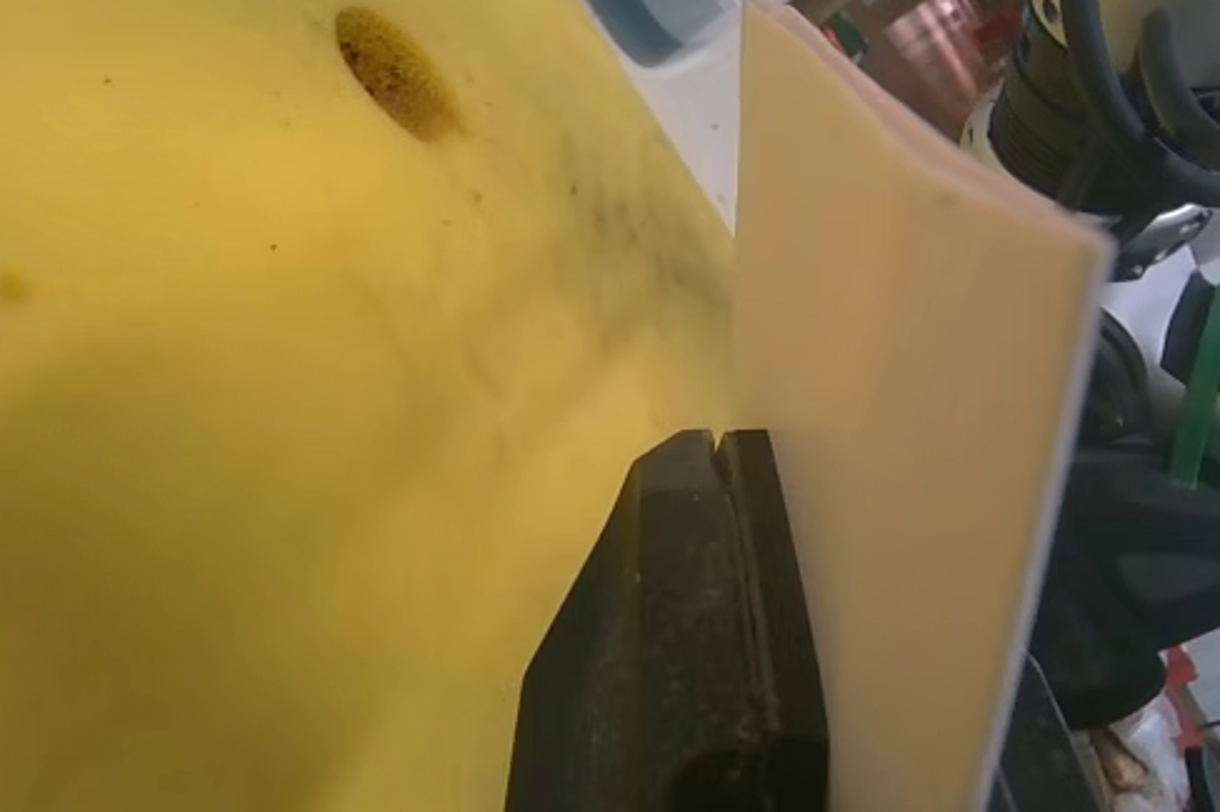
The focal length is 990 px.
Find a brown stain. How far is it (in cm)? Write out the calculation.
Pixel: (396, 71)
Opposite edges: (342, 10), (450, 134)
Apparent size = √((450 − 342)² + (134 − 10)²) = 164 px
True size ≈ 3.9 cm
Distance from the camera = focal length × true size ÷ apparent size = 990 × 3.9 ÷ 164 = 23.5 cm
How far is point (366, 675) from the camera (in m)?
0.163
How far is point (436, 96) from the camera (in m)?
0.260
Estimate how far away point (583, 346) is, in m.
0.265
